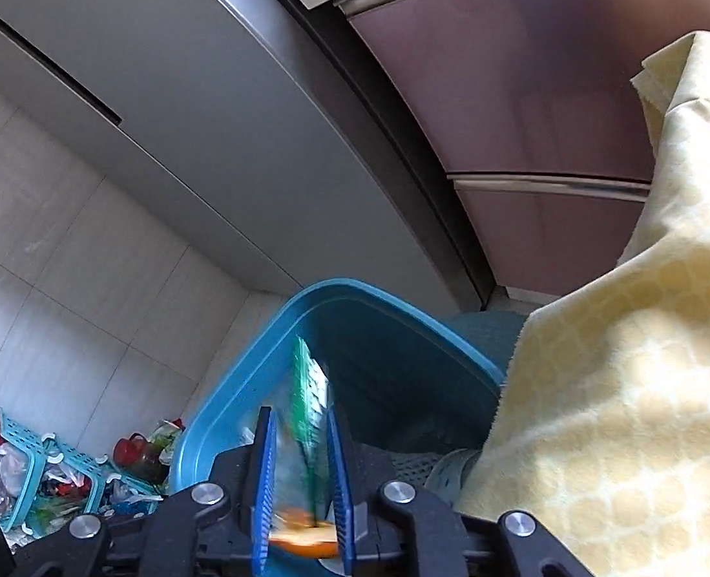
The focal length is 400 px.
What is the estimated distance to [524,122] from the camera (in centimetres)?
46.5

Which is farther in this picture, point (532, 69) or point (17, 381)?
point (17, 381)

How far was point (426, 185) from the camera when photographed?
664 millimetres

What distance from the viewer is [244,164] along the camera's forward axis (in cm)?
69.0

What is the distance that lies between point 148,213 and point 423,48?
3.463 ft

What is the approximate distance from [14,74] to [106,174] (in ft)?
1.498

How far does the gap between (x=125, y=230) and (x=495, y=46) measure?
1160 mm

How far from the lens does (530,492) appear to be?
0.311 feet

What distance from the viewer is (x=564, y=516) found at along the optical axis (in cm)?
8.5

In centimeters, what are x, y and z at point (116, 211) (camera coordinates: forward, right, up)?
(108.2, -74.5, 26.1)

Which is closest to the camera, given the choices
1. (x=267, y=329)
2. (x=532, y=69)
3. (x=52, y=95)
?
(x=267, y=329)

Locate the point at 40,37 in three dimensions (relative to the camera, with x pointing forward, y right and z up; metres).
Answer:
(0.464, -0.567, 0.510)

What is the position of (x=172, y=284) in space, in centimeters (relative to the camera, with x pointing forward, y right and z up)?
(124.9, -61.5, 2.0)

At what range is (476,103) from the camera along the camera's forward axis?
47.8cm

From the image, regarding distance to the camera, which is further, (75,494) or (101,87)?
(75,494)

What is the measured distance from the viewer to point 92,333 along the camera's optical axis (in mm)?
1050

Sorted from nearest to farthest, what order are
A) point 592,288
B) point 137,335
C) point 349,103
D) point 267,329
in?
1. point 592,288
2. point 267,329
3. point 349,103
4. point 137,335

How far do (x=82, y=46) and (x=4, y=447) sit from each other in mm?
995

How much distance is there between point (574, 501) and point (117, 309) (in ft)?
4.307

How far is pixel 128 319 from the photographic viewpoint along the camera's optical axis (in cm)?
114.0

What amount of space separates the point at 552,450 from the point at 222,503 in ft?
0.295

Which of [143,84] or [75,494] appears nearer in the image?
[143,84]

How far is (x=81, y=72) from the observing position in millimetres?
550
